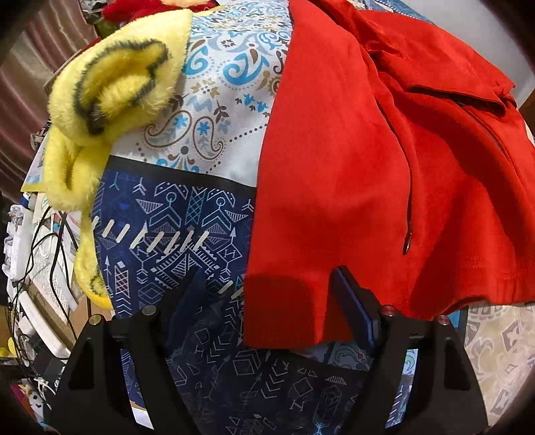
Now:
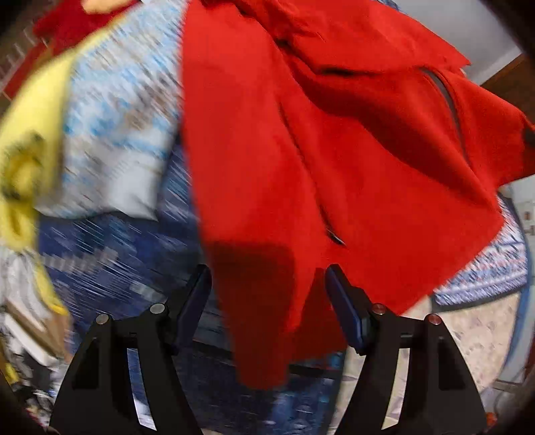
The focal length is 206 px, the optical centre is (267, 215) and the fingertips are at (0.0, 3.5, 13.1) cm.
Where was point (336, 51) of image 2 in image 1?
[418, 70]
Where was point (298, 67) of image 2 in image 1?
[389, 81]
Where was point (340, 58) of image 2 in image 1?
[423, 77]
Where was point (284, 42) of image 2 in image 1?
[374, 57]
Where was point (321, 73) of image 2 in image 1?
[409, 90]
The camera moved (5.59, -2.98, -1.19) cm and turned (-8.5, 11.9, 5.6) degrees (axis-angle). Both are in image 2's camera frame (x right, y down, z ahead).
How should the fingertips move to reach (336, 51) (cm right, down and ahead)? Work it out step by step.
Same point in image 1: (418, 70)
Lens distortion: too large to triangulate
Estimated depth ≈ 16.7 cm
Right of the camera ≈ 7.8 cm
Down from the camera ≈ -18.7 cm
From the fingertips = (right, down, depth) − fingertips = (7.8, -18.7, 16.7) − (0.0, 3.5, 13.1) = (7.8, -22.2, 3.6) cm
Would closing now pinch that exact spot? no
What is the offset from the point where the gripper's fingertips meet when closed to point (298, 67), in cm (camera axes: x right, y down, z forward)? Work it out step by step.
Same point in image 1: (389, 81)
Lens distortion: too large to triangulate
Estimated depth ≈ 16.9 cm
Right of the camera ≈ 3.1 cm
Down from the camera ≈ -15.2 cm
From the fingertips = (right, down, depth) − fingertips = (3.1, -15.2, 16.9) − (0.0, 3.5, 13.1) = (3.1, -18.7, 3.8) cm
Would closing now pinch that exact spot? no
